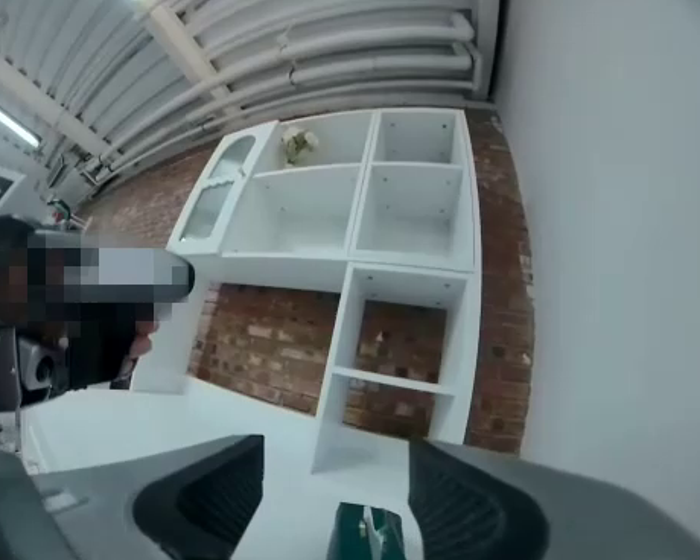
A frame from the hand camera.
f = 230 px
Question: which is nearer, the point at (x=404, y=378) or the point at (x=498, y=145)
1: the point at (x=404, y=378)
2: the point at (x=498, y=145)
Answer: 1

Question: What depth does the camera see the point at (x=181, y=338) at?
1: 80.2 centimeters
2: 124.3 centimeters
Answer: 1

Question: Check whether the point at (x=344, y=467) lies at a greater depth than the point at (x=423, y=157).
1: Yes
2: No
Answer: 2

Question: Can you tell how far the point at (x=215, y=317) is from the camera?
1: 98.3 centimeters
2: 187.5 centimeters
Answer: 1

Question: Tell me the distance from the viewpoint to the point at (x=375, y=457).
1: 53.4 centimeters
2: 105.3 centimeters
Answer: 1

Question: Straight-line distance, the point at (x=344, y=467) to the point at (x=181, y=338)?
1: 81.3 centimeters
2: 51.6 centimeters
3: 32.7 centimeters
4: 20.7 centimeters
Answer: 1

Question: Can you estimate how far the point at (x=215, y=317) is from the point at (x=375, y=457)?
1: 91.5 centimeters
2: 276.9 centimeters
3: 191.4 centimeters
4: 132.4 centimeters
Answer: 1

